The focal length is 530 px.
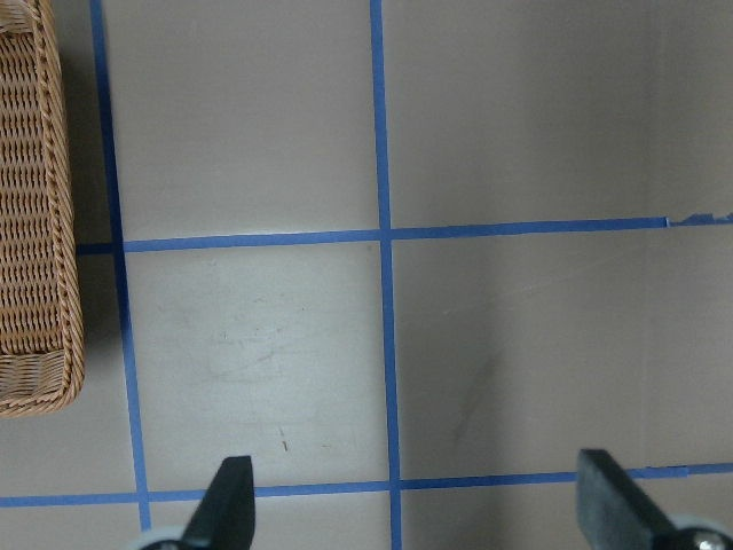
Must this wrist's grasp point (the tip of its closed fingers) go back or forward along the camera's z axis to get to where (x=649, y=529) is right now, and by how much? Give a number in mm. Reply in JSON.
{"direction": "back", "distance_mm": 51}

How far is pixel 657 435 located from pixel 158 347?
0.473 metres

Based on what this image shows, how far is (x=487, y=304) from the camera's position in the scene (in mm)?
482

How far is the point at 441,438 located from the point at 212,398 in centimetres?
21.7

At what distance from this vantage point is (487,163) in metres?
0.468

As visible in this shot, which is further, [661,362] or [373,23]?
[661,362]

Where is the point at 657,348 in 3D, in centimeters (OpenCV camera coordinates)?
(26.4, 6.9, 48.8)

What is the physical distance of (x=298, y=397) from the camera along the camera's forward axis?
0.492 metres

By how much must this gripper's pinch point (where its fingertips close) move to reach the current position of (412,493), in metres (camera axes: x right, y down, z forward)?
(0.027, 0.150, 0.343)

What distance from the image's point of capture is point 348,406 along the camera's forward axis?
19.41 inches

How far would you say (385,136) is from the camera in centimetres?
46.5

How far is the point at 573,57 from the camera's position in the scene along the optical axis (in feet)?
1.500

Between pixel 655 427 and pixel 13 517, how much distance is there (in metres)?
0.616

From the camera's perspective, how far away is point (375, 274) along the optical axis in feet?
1.571

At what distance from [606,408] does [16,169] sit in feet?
1.864

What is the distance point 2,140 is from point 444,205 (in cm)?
38.4

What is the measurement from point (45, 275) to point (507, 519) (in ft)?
1.576

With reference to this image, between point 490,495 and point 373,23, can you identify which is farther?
point 490,495

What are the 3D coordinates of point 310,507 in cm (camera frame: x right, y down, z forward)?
(-5.8, 22.2, 50.4)

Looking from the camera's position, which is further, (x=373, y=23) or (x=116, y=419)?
(x=116, y=419)

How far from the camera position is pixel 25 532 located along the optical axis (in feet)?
1.657

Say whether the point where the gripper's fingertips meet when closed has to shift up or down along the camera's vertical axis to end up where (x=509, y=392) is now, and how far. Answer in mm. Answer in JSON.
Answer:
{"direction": "down", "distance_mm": 52}

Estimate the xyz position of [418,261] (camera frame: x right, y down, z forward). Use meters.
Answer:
(0.042, -0.011, 0.478)

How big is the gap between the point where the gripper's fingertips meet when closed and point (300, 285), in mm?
331

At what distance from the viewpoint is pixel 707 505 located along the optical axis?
507 millimetres
